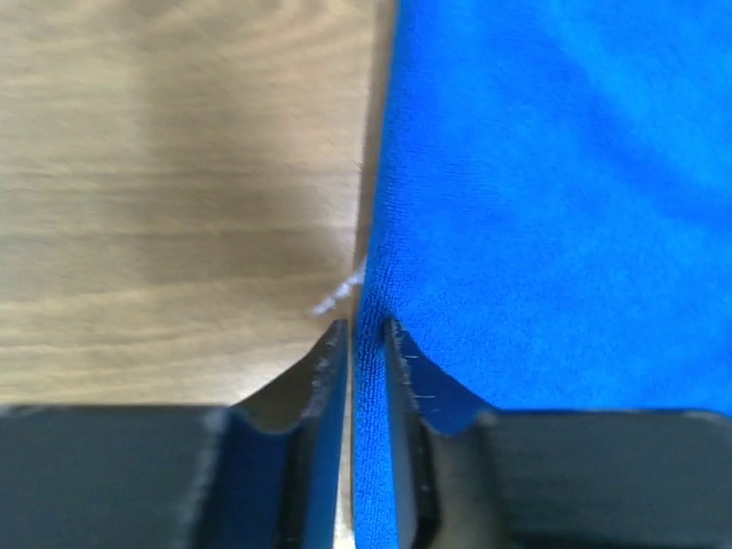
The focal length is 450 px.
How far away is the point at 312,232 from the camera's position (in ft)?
0.459

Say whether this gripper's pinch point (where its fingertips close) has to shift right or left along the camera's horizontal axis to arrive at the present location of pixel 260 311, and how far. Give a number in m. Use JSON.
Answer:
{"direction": "left", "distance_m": 0.033}

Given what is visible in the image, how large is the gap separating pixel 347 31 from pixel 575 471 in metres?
0.125

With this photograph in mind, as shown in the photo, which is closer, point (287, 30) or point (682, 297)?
point (287, 30)

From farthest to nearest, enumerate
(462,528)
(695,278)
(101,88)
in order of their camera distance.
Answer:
1. (695,278)
2. (101,88)
3. (462,528)

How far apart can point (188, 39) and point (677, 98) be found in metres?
0.160

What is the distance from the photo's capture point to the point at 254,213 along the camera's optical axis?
133 mm

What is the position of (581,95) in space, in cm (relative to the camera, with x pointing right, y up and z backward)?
(7.0, 5.7, -14.3)

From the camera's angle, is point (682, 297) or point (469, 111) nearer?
point (469, 111)

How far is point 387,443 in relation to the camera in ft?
0.561

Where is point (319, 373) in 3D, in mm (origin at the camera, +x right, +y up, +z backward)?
(-10, -22, -97)

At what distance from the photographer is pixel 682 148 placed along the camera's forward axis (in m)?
0.159

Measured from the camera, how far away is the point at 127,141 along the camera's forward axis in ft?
0.390

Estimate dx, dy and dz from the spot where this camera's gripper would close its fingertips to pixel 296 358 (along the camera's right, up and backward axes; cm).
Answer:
(-2.2, -1.2, -0.4)

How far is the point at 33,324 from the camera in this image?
12.9 cm

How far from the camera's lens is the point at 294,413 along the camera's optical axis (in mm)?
75

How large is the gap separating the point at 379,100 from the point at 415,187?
2.8cm

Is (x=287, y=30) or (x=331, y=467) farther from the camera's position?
(x=287, y=30)

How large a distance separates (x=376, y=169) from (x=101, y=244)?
8.3 centimetres

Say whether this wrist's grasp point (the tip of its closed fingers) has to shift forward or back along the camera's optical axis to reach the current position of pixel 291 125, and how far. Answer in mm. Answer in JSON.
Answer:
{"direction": "back", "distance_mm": 22}

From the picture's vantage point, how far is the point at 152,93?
11.6 centimetres

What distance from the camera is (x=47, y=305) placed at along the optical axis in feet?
0.419

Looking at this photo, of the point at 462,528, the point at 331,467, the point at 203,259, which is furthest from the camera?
the point at 203,259

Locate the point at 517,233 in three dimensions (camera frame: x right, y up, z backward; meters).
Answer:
(0.052, 0.013, -0.154)

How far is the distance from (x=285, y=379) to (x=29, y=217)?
3.40 inches

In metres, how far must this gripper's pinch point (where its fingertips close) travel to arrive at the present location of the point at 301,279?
0.025

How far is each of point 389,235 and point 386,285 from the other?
1.7 centimetres
